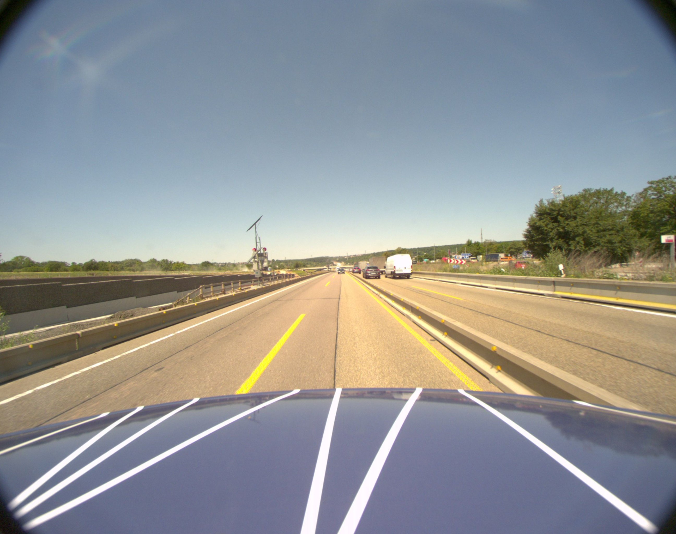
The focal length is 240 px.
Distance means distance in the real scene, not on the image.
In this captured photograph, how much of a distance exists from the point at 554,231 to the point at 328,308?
106ft

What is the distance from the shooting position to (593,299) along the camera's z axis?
8379 mm

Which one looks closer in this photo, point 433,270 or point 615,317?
point 615,317

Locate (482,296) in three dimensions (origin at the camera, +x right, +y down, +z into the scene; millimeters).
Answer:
(7036, 1326, 11664)

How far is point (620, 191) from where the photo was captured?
5506 cm

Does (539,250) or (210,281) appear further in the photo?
(210,281)

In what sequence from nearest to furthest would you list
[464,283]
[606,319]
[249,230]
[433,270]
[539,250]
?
[606,319] → [464,283] → [249,230] → [433,270] → [539,250]

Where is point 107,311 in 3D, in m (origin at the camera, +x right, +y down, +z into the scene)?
(-35.03, 6.33, 35.80)

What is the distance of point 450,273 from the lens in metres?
19.9

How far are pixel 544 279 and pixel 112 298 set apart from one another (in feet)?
171

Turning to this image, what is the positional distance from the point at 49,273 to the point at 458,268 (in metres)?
116

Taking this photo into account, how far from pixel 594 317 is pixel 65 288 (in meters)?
49.4

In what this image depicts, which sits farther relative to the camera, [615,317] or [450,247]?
[450,247]

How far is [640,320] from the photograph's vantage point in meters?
6.44

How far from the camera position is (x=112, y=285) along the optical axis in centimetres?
3709

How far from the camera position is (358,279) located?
2677cm

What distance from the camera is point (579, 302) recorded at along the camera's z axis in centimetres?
878

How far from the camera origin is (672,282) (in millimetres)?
6811

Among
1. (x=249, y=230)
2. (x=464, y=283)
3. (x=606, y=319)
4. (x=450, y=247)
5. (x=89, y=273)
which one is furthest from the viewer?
(x=89, y=273)

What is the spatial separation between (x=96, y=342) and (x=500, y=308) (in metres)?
11.7

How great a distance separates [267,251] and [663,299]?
21.2 m

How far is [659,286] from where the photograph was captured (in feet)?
24.7

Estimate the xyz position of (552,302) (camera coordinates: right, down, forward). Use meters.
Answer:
(8.50, 1.29, 9.47)
